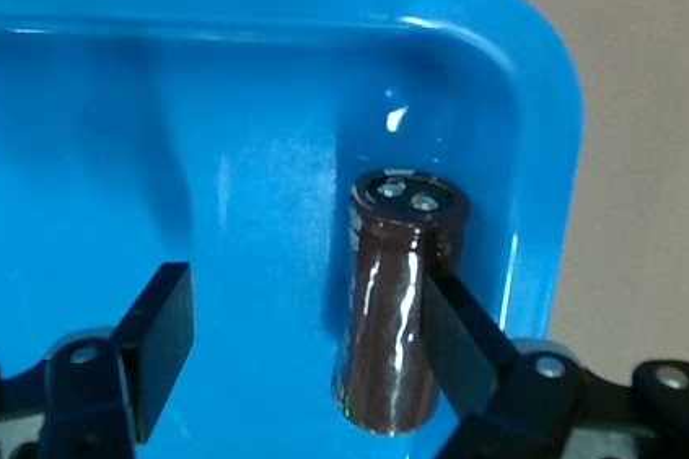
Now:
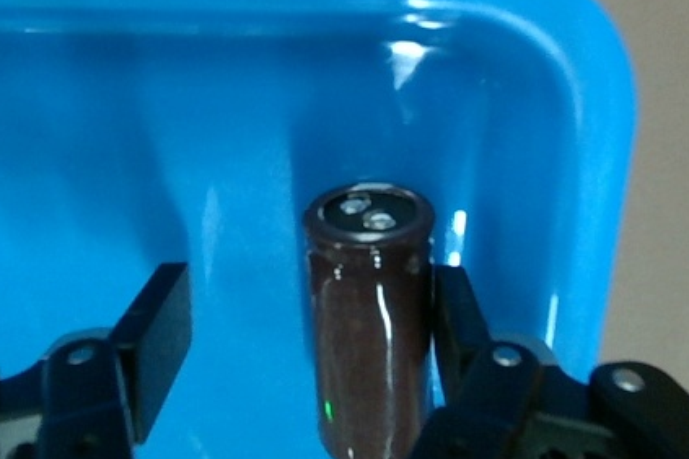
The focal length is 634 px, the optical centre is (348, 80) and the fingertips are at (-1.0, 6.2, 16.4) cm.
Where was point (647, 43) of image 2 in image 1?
[603, 57]
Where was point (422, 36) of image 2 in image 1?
[398, 48]
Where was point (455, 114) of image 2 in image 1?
[428, 119]
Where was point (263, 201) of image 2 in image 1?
[265, 189]
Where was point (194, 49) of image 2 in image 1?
[202, 52]
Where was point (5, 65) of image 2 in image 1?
[24, 65]
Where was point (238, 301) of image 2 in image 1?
[244, 282]
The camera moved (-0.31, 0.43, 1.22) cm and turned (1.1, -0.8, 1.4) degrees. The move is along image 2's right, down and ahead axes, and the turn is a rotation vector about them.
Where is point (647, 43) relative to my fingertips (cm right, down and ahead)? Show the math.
In image 1: (603, 57)
Lens distortion: small
Without the rotation = (603, 57) rotated by (-1.1, 0.8, -1.4) degrees = (613, 63)
Parallax in x = 613 - 647 = -34 px
Pixels from centre = 613 - 348 = 265 px
Depth = (focal length * move right - pixels from centre * move ahead) / parallax = (634 * (-0.31) - 265 * 1.22) / (-34) = (-196.54 - 323.3) / (-34) = -519.84 / (-34) = 15.3 cm
Right of the camera = (x - centre x) * depth / focal length = (647 - 348) * 15.3 / 634 = 7.2 cm
Down from the camera = (y - centre y) * depth / focal length = (43 - 80) * 15.3 / 634 = -0.9 cm
From the fingertips = (right, down, depth) - fingertips = (7.2, -0.9, 15.3) - (-1.0, 6.2, 16.4) = (8.2, -7.1, -1.1) cm
Is that point where the fingertips would close? no
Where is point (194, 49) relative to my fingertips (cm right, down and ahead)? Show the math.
In image 1: (202, 52)
Lens distortion: small
Without the rotation = (202, 52) rotated by (-1.1, 0.8, -1.4) degrees = (211, 68)
Parallax in y = 68 - 49 = 19 px
Pixels from centre = 68 - 80 = -12 px
Depth = (focal length * move down - pixels from centre * move ahead) / parallax = (634 * 0.43 - (-12) * 1.22) / 19 = (272.62 - (-14.64)) / 19 = 287.26 / 19 = 15.1 cm
Right of the camera = (x - centre x) * depth / focal length = (194 - 348) * 15.1 / 634 = -3.7 cm
Down from the camera = (y - centre y) * depth / focal length = (49 - 80) * 15.1 / 634 = -0.7 cm
From the fingertips = (right, down, depth) - fingertips = (-3.7, -0.7, 15.1) - (-1.0, 6.2, 16.4) = (-2.7, -6.9, -1.3) cm
Is that point where the fingertips would close? no
